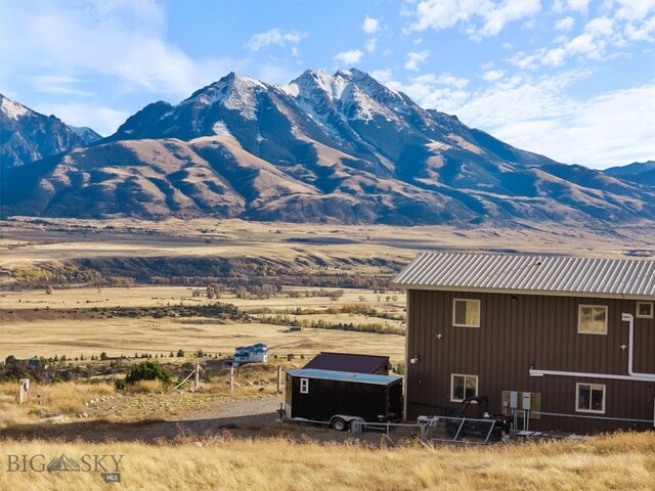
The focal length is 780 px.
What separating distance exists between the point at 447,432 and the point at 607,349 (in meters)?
6.92

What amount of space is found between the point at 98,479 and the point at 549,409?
60.9 feet

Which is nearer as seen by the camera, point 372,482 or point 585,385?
point 372,482

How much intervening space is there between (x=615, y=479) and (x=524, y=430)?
13.2 meters

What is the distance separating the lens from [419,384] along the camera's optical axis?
105ft

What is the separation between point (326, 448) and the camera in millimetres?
23703

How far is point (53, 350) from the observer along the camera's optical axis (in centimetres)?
6794

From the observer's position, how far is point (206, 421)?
32188mm

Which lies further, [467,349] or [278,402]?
[278,402]

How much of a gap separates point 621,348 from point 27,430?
73.7 feet

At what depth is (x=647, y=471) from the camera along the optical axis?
17.8m

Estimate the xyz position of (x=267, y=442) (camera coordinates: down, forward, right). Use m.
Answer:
(6.41, 25.50, -1.95)

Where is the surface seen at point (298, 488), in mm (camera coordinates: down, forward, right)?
(5349, 17234, -642)

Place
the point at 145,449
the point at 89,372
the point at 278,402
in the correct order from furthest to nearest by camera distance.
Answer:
1. the point at 89,372
2. the point at 278,402
3. the point at 145,449

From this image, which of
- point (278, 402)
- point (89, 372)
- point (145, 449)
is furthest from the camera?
point (89, 372)

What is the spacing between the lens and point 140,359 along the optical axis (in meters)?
59.8

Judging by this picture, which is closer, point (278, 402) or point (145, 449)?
point (145, 449)

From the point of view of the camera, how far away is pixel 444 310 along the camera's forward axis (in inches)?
1250

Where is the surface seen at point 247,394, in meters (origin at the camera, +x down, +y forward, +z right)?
(7.45, 39.19, -4.02)

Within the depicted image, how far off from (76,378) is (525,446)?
32402 mm

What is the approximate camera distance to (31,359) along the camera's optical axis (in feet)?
185

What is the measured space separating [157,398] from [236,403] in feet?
13.0

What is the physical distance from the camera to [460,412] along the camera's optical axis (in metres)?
29.4
